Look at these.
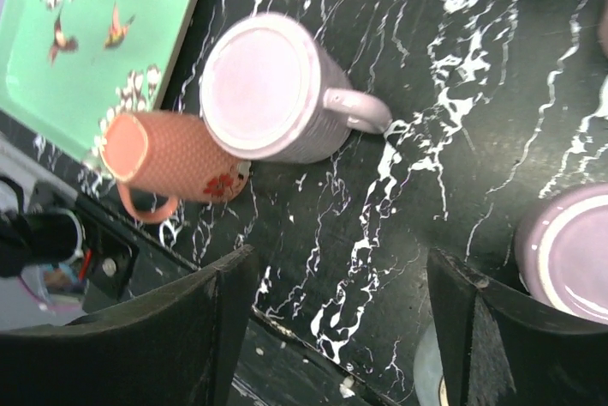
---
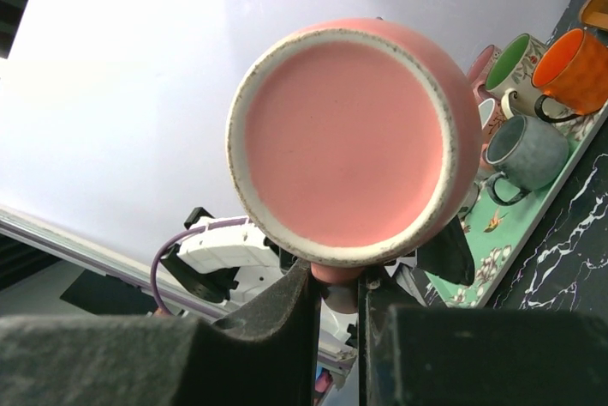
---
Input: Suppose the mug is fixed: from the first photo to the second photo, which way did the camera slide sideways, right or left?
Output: left
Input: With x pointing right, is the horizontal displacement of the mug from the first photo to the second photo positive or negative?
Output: positive
